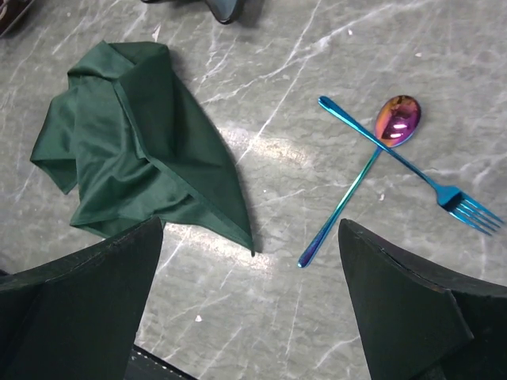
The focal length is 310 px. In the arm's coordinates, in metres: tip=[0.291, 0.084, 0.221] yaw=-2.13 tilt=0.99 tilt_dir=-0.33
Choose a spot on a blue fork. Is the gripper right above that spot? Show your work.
Blue fork: pixel (463, 207)
Where the gripper would land: (320, 218)
Offset right in the picture ~ 0.140 m
Offset up in the picture ~ 0.011 m
Picture right, in the arm's axes = (cos(yaw), sin(yaw)) = (cos(-2.13), sin(-2.13)) = (-0.531, -0.848)
Picture up, in the arm's axes = (-sin(yaw), cos(yaw)) = (0.848, -0.531)
Move = offset right * picture right + offset up * picture up = 0.140 * (-0.531, -0.848) + 0.011 * (0.848, -0.531) = (-0.065, -0.125) m
Target = tip + move = (0.291, 0.084) + (-0.065, -0.125) = (0.226, -0.041) m
Length of the move = sqrt((-0.065)**2 + (-0.125)**2) = 0.141 m
Lined up (within 0.02 m)? 0.141 >= 0.02, so no
